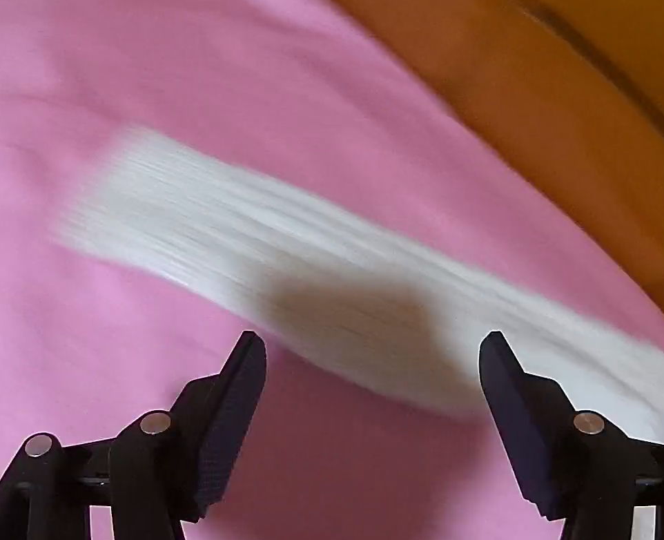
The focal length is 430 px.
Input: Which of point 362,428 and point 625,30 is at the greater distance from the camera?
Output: Point 625,30
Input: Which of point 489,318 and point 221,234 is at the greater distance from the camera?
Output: Point 489,318
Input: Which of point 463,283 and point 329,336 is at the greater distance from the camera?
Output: Point 463,283
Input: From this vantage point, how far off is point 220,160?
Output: 22.3 cm
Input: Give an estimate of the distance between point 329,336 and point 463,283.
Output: 10.3 cm
